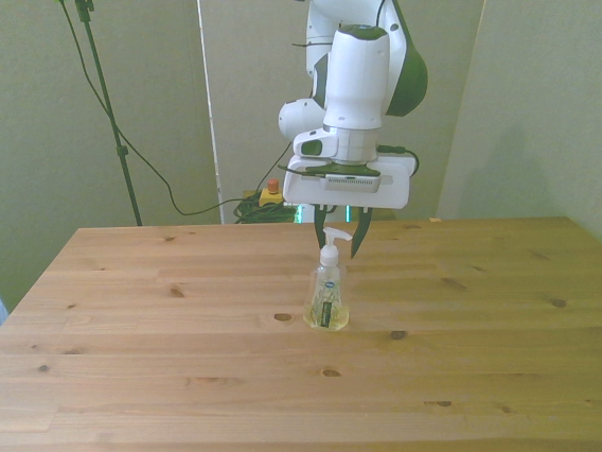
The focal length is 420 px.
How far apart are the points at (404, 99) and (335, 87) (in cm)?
13.9
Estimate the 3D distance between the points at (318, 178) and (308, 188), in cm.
2.1
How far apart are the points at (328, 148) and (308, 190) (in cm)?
7.7
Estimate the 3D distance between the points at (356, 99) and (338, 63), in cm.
5.4
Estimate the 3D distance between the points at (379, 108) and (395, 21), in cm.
21.3
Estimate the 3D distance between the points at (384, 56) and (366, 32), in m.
0.039
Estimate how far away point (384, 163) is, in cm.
63.1
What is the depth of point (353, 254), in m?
0.709
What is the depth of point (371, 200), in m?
0.657
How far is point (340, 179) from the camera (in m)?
0.651
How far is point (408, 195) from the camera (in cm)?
64.8
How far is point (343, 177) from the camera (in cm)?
64.9
